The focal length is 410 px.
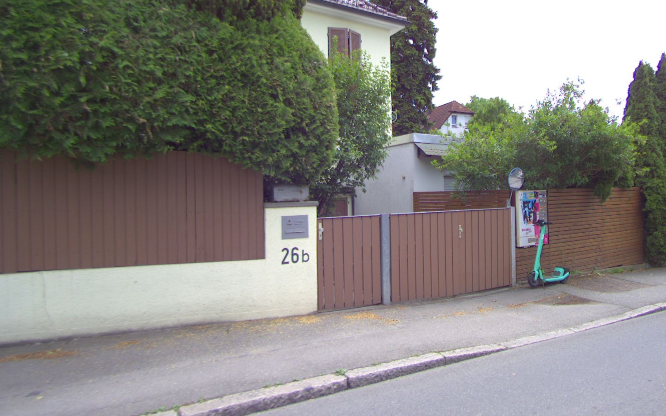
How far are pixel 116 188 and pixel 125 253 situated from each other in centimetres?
67

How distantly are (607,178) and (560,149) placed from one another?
1.76m

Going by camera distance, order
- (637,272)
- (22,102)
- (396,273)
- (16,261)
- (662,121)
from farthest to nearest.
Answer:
(662,121) → (637,272) → (396,273) → (16,261) → (22,102)

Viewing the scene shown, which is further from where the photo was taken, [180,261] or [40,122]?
[180,261]

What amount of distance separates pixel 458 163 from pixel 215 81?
19.6 feet

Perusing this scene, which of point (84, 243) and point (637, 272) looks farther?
point (637, 272)

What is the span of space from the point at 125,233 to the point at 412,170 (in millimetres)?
6907

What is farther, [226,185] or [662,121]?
[662,121]

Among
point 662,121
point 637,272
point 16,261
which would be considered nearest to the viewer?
point 16,261

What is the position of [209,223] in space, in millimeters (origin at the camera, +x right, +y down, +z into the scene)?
(-1437, 177, 4880)

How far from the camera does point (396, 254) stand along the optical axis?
616 cm

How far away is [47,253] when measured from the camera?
4212mm

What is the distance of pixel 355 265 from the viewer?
5881mm

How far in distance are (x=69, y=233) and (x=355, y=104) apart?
5.13m

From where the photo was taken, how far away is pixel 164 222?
4660 mm

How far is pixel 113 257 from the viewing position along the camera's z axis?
4444 millimetres

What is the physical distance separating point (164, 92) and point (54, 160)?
1.29 metres

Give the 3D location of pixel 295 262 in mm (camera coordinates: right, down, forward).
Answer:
(-476, 665, 5254)

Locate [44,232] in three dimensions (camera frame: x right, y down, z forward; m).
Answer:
(-2.80, 0.23, 4.16)

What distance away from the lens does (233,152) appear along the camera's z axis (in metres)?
4.57

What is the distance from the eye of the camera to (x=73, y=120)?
3.86 m

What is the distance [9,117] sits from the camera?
364 centimetres

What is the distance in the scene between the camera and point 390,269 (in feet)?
20.0
